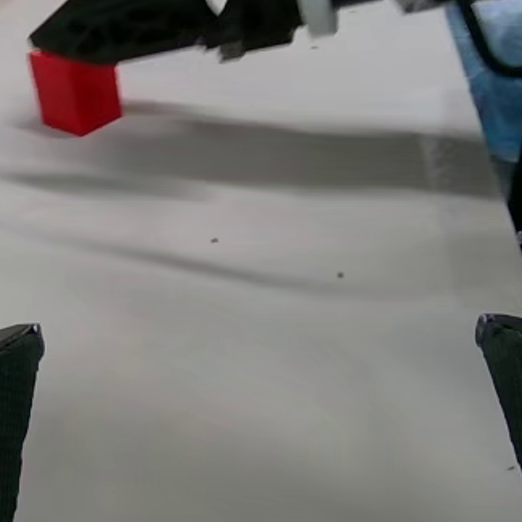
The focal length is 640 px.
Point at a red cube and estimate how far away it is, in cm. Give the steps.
Location: (76, 92)
Edge pixels: (37, 96), (118, 84)
Span in pixels = sqrt((118 - 37)^2 + (96 - 84)^2) = 82 px
Real span ≈ 4.0 cm
Depth = focal length * real span / span in pixels = 640 * 4.0 / 82 = 31.2 cm
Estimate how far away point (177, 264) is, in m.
0.218
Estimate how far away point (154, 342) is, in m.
0.185
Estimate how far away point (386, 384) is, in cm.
16.8
